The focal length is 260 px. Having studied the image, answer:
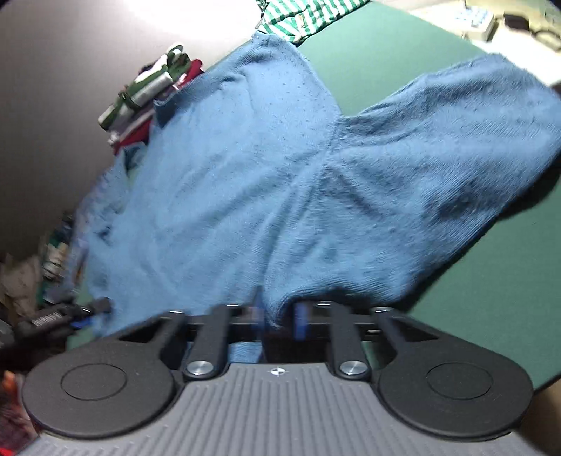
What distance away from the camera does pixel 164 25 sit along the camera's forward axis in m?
0.483

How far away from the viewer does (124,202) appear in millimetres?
421

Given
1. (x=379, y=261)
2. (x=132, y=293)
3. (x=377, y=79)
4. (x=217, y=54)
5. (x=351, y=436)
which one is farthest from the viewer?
(x=217, y=54)

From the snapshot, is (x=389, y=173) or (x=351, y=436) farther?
(x=389, y=173)

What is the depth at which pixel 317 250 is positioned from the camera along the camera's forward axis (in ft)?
0.526

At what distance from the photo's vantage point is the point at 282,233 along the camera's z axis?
0.615 ft

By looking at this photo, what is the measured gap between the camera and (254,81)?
13.68 inches

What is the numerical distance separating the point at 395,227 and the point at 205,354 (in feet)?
0.396

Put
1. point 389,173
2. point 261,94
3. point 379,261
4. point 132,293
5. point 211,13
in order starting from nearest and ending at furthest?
1. point 379,261
2. point 389,173
3. point 132,293
4. point 261,94
5. point 211,13

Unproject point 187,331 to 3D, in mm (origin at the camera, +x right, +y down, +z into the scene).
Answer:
(-30, 35, 78)

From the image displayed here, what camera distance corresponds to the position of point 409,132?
16.8cm

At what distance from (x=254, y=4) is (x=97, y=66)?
18.91 inches

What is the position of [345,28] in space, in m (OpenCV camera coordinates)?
(0.110, -0.326, 0.328)

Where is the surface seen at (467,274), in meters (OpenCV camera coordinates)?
(0.101, 0.026, 0.110)

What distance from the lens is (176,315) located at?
0.080m

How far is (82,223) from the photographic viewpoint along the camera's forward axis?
64.6 cm

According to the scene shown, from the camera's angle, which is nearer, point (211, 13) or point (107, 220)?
point (107, 220)

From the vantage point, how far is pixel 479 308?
99mm

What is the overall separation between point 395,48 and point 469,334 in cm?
30.9

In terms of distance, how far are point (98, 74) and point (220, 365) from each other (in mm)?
857

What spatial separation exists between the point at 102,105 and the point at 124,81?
12.0cm

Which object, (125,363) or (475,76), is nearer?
(125,363)

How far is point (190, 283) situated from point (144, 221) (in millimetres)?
164
